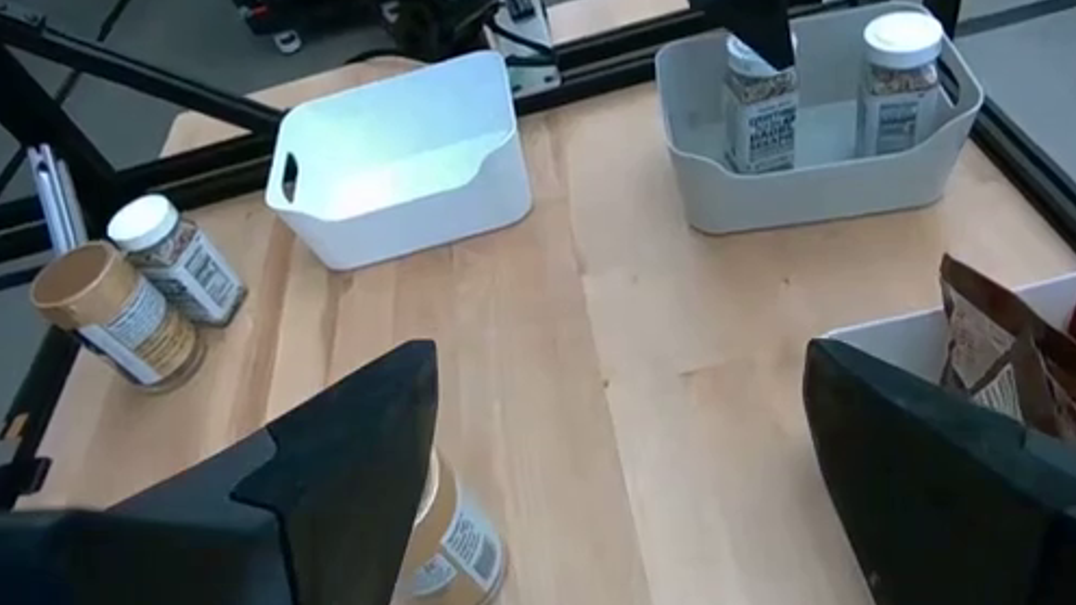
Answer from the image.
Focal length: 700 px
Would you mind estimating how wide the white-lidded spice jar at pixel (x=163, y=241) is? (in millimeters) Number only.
48
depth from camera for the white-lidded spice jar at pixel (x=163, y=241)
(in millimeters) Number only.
498
